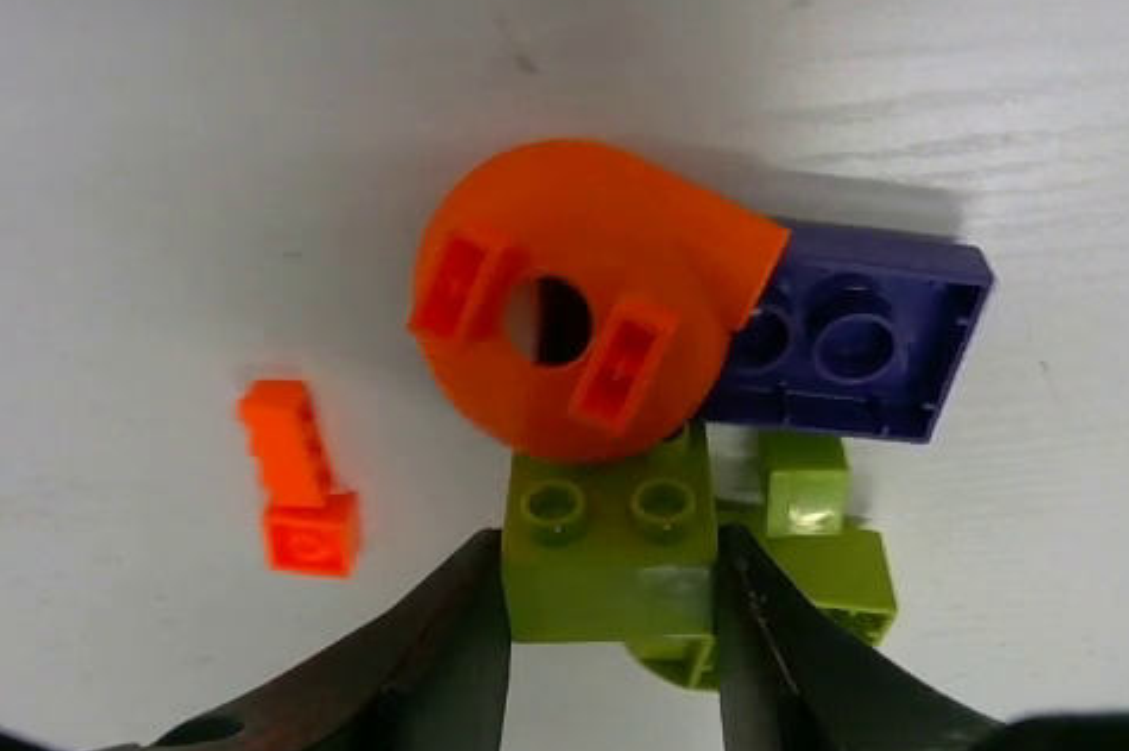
[request] How broad is the orange lego located at (669,262)?
[reply] roughly 0.044 m
[request] How far is the lime-green lego located at (609,543) from the orange lego located at (669,262)?
[reply] roughly 0.041 m
[request] What distance separates the orange lego located at (669,262) from the camera?
[reply] roughly 0.122 m
